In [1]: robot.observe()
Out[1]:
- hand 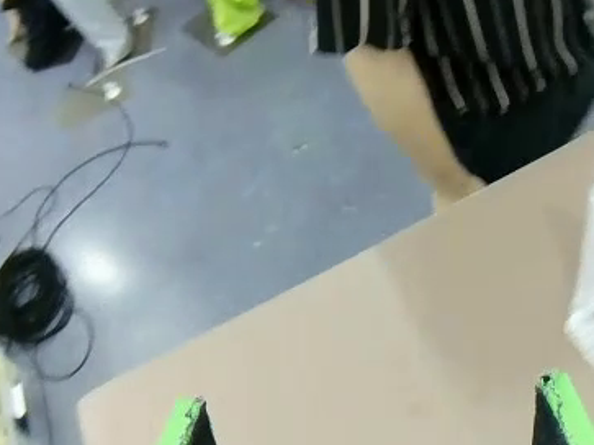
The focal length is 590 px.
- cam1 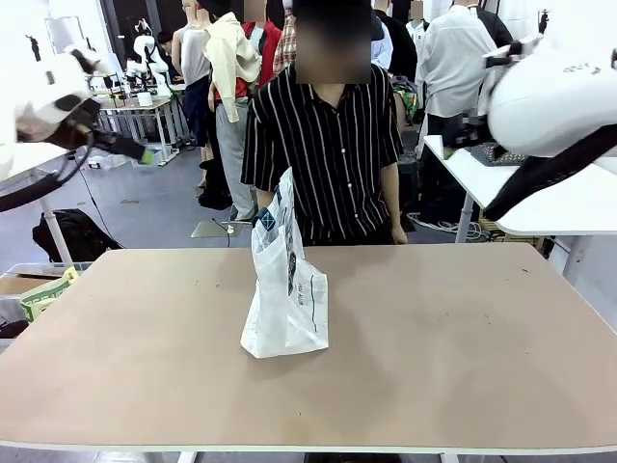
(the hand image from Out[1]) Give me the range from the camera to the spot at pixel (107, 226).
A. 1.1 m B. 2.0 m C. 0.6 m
B
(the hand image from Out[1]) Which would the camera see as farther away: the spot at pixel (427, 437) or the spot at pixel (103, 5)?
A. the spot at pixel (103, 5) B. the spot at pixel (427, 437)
A
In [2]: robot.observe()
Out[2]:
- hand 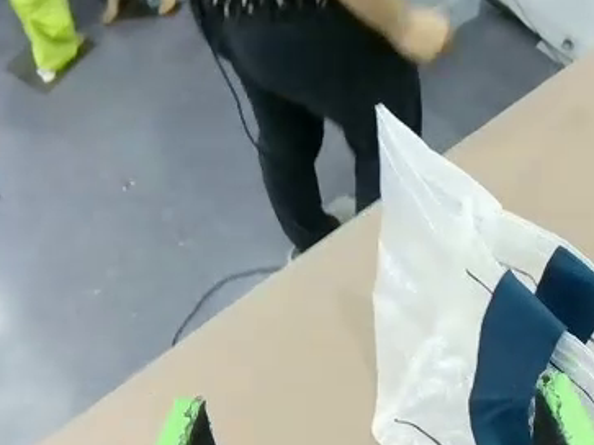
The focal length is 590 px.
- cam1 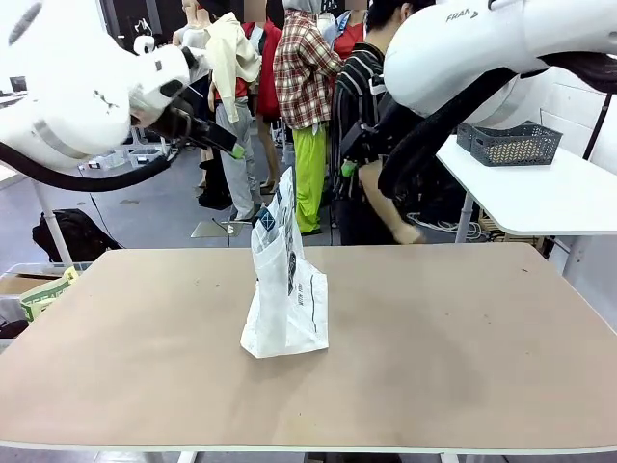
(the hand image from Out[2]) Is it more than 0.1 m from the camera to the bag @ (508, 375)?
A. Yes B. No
A
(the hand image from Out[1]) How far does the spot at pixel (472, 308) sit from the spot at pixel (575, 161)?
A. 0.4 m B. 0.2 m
B
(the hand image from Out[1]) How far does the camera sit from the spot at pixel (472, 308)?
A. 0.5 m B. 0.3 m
A
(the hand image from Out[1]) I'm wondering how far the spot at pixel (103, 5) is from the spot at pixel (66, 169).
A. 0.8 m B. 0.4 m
A
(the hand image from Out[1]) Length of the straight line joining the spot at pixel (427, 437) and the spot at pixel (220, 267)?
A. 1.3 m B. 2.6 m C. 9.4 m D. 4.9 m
A
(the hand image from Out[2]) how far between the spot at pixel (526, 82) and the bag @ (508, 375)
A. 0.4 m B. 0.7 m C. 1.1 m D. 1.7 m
D
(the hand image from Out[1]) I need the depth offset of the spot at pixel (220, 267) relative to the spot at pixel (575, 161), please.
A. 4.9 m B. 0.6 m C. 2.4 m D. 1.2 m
D
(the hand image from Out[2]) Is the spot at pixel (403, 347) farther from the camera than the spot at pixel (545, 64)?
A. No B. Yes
A
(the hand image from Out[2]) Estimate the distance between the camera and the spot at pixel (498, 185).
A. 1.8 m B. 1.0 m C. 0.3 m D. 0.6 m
D
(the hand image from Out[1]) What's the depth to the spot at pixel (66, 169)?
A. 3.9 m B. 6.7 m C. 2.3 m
C
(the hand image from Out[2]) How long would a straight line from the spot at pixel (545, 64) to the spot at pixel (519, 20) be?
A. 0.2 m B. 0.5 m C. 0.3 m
A
